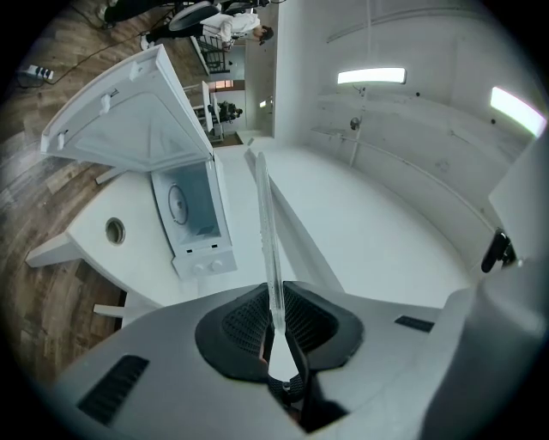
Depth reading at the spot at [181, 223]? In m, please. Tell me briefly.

Roughly 0.49 meters from the viewpoint.

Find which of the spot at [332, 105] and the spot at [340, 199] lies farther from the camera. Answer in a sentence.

The more distant is the spot at [332, 105].

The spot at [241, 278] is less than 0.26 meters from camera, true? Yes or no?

no

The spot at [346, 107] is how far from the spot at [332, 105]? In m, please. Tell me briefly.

0.50 meters or so.

